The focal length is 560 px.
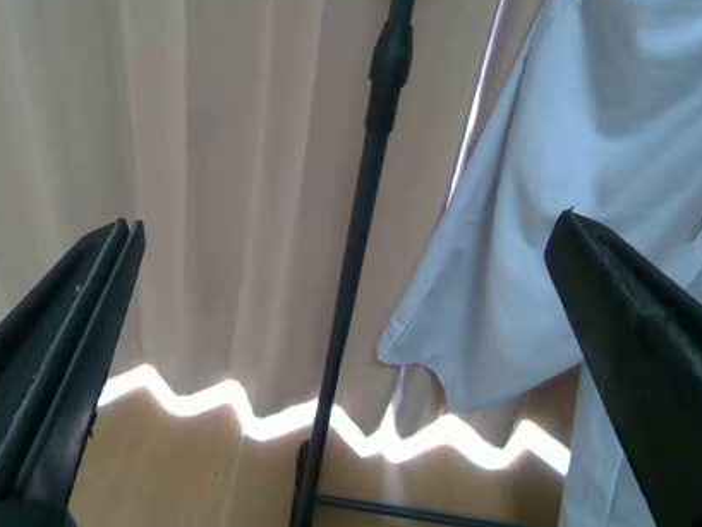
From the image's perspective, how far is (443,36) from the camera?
0.727 meters

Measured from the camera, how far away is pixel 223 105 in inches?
31.28

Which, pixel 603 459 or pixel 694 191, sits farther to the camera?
pixel 603 459

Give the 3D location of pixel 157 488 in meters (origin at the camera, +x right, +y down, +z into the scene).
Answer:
(-0.369, 0.427, 1.021)

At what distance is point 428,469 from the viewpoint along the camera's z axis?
1.130 meters

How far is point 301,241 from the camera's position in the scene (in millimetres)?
926

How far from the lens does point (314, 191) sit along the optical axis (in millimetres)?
865

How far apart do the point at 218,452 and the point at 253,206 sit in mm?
521

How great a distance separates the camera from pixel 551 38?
576mm

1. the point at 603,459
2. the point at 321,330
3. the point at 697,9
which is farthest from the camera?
the point at 321,330

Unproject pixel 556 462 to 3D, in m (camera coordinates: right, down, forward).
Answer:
(0.407, 0.398, 1.147)

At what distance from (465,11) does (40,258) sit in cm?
83.4

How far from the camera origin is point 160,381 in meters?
1.167

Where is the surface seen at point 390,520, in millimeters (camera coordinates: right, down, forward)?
(70, 482, 1047)

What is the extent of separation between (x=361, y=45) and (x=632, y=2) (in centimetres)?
33.6

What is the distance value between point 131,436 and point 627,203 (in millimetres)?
973

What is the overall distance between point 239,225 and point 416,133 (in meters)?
0.326

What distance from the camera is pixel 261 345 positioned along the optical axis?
1097 millimetres

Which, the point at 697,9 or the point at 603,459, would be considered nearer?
the point at 697,9

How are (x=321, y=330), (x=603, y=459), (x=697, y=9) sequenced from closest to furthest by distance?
1. (x=697, y=9)
2. (x=603, y=459)
3. (x=321, y=330)

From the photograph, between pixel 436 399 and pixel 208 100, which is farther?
pixel 436 399

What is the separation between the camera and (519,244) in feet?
2.409

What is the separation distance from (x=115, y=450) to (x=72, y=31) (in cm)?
77.4
